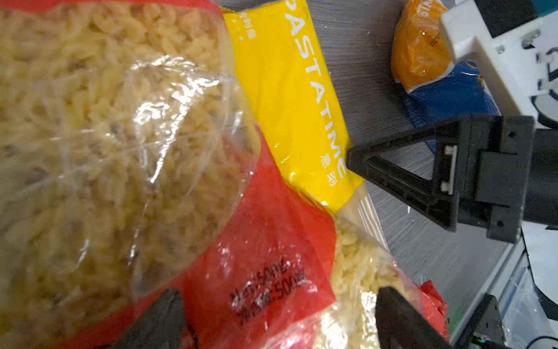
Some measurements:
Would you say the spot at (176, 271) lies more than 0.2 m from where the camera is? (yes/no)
no
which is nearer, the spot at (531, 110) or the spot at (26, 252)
The spot at (26, 252) is closest.
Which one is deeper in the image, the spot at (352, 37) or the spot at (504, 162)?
The farther one is the spot at (352, 37).
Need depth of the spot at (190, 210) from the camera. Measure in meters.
Estimated at 0.104 m.
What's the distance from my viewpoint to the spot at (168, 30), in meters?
Approximately 0.104 m.
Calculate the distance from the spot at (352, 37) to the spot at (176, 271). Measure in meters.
They're about 0.255 m apart.
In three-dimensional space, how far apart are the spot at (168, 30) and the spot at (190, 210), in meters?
Around 0.068 m, point to point.
